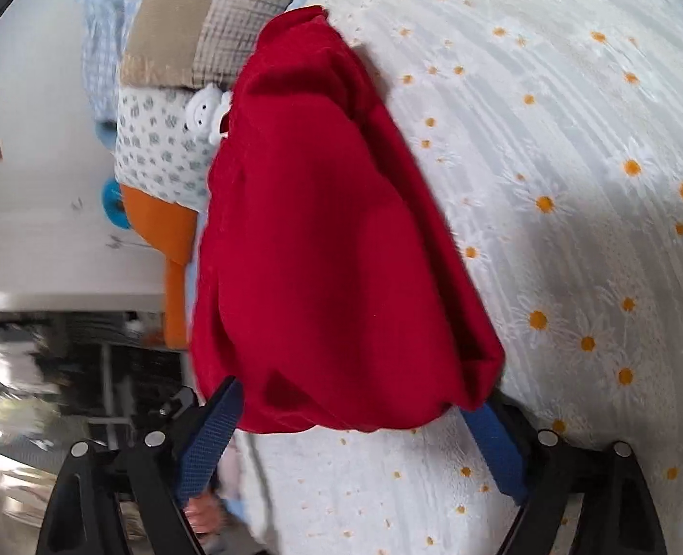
Q: Which one is deeper in the image, pixel (573,408) or the pillows located at (168,137)? Format: JSON
A: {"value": "pillows located at (168,137)"}
Q: Which one is deeper in the image, pixel (510,445) or pixel (135,245)? Format: JSON
A: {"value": "pixel (135,245)"}
Q: Which one is deeper in the image, pixel (559,460) or pixel (512,321)? Format: JSON
A: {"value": "pixel (512,321)"}
Q: I'd like to know the distance between pixel (510,445) and the pillows located at (168,137). Measure in centimeters. Format: JSON
A: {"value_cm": 81.8}
Q: What's the depth of pixel (479,528) in this frame (centimeters)? Format: JSON
A: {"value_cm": 7.3}
Q: Pixel (412,171): more than 6 cm from the lens or not? Format: JSON
A: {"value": true}
